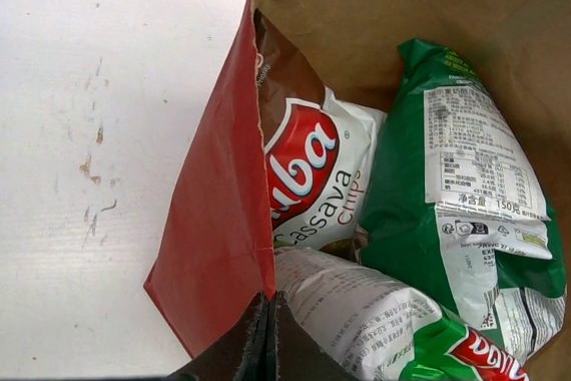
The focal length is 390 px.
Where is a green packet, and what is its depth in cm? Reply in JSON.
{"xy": [459, 224], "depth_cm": 20.8}
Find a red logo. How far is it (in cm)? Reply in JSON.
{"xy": [303, 150], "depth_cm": 22.7}
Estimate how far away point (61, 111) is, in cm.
35.1
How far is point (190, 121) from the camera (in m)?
0.380
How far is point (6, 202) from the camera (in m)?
0.335
